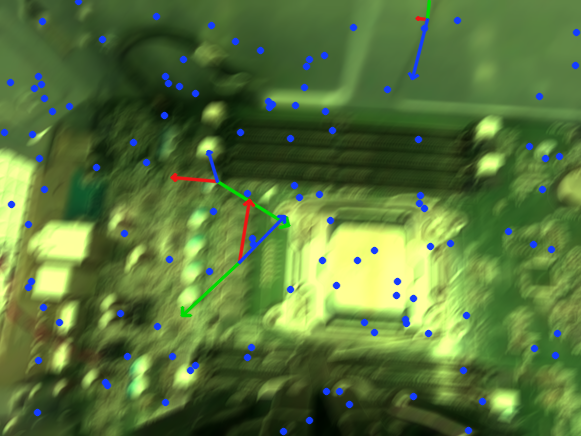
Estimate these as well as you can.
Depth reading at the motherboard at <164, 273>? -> approximately 19.4 cm
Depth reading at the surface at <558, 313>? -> approximately 18.6 cm
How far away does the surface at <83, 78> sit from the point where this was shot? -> approximately 15.7 cm
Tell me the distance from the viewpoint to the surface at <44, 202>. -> approximately 17.4 cm
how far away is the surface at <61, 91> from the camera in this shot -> approximately 14.9 cm
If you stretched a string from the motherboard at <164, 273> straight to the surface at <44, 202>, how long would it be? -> approximately 6.7 cm
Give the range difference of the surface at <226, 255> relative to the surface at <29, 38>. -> approximately 6.7 cm
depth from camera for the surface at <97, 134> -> approximately 20.5 cm
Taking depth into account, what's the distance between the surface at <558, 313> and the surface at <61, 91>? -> approximately 26.0 cm
